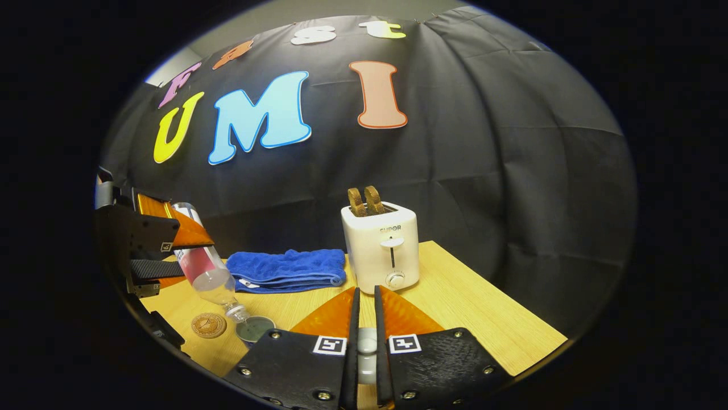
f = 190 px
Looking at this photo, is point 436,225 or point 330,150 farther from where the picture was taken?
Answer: point 436,225
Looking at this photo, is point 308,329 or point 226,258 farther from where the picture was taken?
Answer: point 226,258
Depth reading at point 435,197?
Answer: around 21.0 inches
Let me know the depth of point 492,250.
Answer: around 17.9 inches
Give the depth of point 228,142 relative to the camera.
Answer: around 15.7 inches
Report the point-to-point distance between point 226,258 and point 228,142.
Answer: around 17.3 inches
